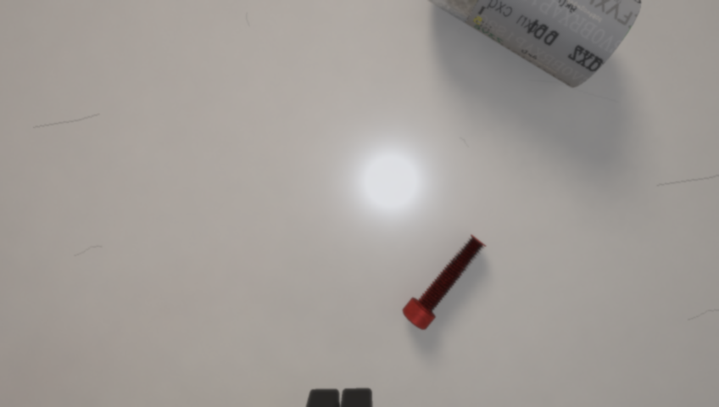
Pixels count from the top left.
Centering the tool tip on the bolt calls for a sideways translation of 2.9 centimetres to the right.
Looking down the gripper's axis, the fingertips are behind the bolt by 1.5 centimetres.
In the gripper's forward direction, the gap from the tips to the spot at (555, 278) measures 2.1 centimetres.
Depth aside, aligning with the spot at (604, 270) needs a move of 8.0 centimetres to the right and 3.3 centimetres up.
The left-right offset of the spot at (555, 278) with respect to the end effector is 6.6 centimetres to the right.
The gap from the gripper tips to the spot at (301, 307) is around 3.3 centimetres.
To be level with the spot at (604, 270), the gripper must still advance 2.0 centimetres.
